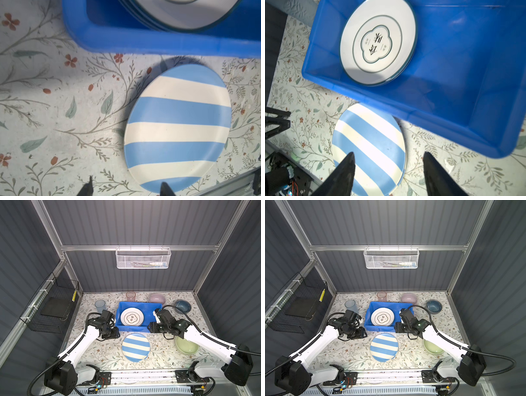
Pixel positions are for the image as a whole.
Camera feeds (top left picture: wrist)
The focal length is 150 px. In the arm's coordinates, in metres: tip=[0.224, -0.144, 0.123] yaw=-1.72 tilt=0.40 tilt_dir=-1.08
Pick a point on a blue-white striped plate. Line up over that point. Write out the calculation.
Blue-white striped plate: at (178, 126)
Where the gripper would land: (96, 129)
Offset right in the image: about 0.130 m
Offset up in the image: about -0.009 m, after correcting for the viewing angle (in raw pixels, the point is above the landing spot)
Image right, in the arm's axes = (cos(yaw), sin(yaw)) = (cos(-1.72), sin(-1.72)) = (-0.149, -0.989)
Image up, in the arm's axes = (-sin(yaw), cos(yaw)) = (0.989, -0.149)
Move = offset right * image right + offset up * image up = 0.130 * (-0.149, -0.989) + (-0.009) * (0.989, -0.149) = (-0.028, -0.127) m
Target = tip + move = (0.224, -0.144) + (-0.028, -0.127) = (0.196, -0.271) m
Length of the move = sqrt((-0.028)^2 + (-0.127)^2) = 0.130 m
Lined up before the move (within 0.02 m)? 0.130 >= 0.02, so no
